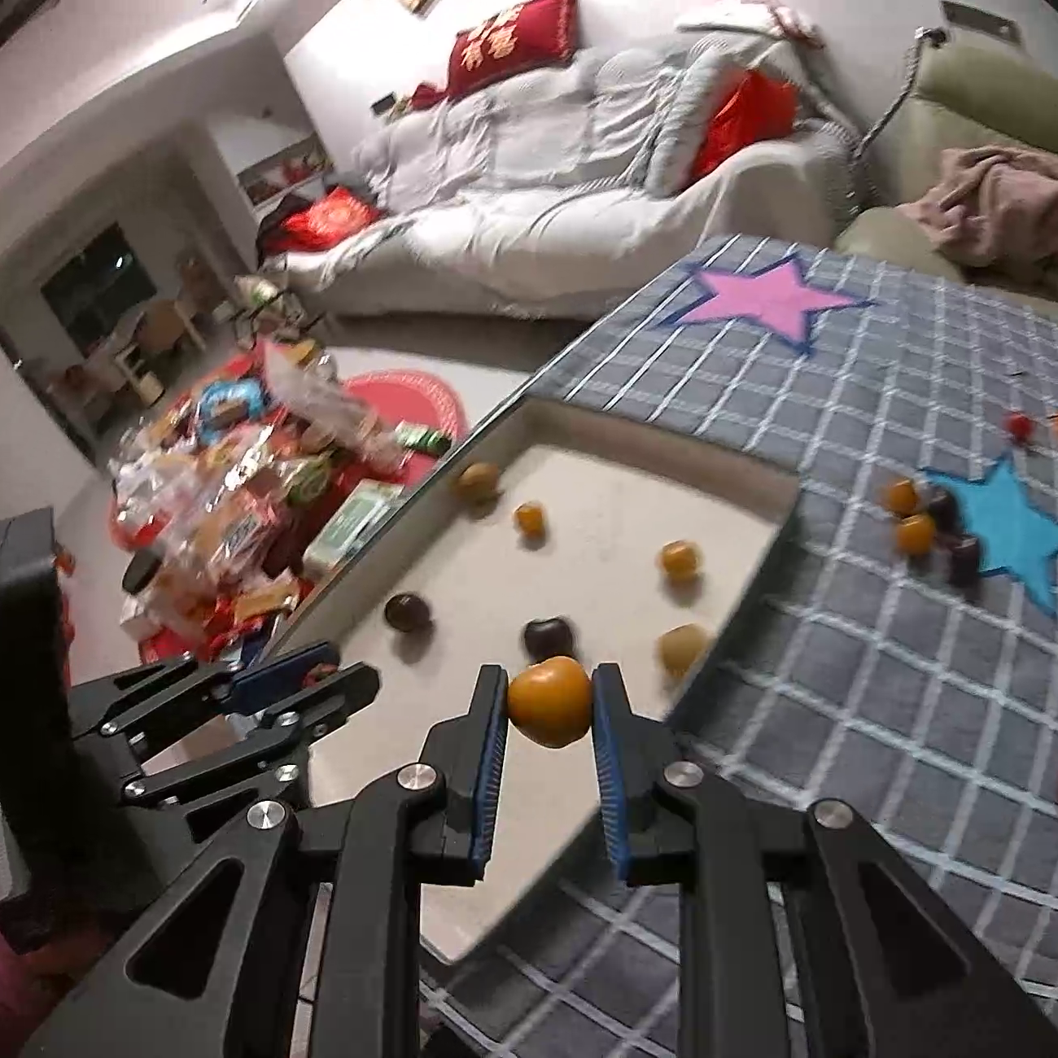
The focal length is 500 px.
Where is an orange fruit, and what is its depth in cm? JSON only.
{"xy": [551, 696], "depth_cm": 11.0}
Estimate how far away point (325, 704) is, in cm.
16.6
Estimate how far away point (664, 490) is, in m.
0.30
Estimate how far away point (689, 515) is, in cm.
28.1
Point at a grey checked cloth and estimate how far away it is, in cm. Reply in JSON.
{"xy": [885, 692], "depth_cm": 18.9}
